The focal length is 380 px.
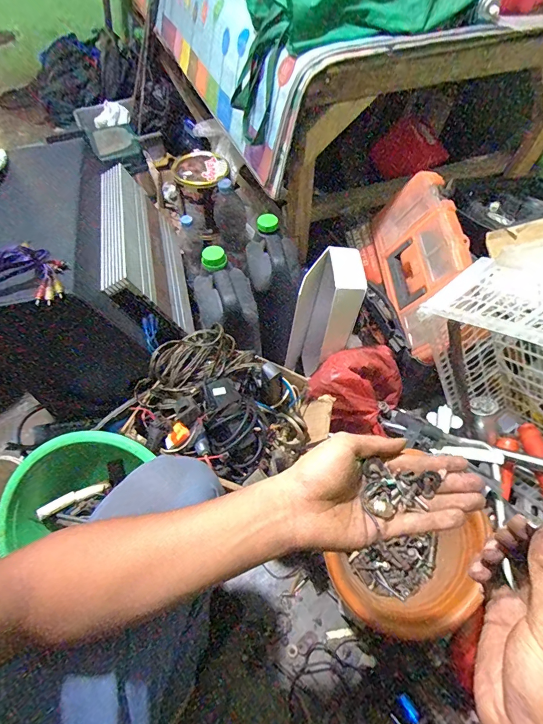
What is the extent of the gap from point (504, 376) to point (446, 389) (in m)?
0.132

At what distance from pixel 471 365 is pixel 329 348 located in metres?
0.273

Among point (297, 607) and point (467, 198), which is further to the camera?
point (467, 198)

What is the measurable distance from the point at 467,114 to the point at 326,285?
513 mm

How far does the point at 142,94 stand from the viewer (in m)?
1.444

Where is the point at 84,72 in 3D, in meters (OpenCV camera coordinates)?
(-0.806, -1.246, 1.656)

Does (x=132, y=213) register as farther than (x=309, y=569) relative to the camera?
Yes

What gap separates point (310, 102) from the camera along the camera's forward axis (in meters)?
0.686

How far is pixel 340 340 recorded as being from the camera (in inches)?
31.45

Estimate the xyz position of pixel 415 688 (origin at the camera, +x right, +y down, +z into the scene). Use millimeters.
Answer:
(227, 515, 607)

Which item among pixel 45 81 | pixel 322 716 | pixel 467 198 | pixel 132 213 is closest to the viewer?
pixel 322 716

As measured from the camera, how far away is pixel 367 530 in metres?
0.316

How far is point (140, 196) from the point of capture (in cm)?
93.7

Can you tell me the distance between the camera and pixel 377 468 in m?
0.340

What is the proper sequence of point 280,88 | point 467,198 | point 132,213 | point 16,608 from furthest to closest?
1. point 467,198
2. point 132,213
3. point 280,88
4. point 16,608

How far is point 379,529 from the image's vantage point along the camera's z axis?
0.317 meters

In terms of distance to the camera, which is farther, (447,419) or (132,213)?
(132,213)

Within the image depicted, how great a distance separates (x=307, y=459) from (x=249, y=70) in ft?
2.605

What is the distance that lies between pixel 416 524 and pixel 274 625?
500 mm

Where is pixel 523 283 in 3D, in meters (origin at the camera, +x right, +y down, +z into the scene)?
(0.383, -0.120, 0.586)

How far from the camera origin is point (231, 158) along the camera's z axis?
3.377ft

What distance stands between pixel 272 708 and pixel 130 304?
2.400 ft

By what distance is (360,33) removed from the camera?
25.39 inches
